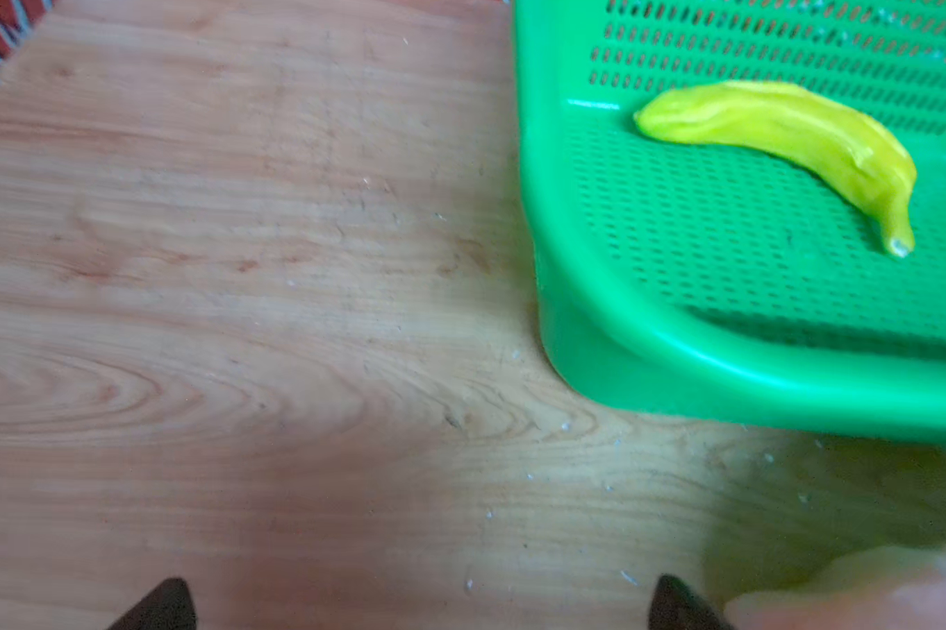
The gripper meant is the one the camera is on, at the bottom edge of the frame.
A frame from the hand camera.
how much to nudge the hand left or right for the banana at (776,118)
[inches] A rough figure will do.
Right by 8 in.
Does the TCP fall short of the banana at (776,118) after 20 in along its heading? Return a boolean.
False
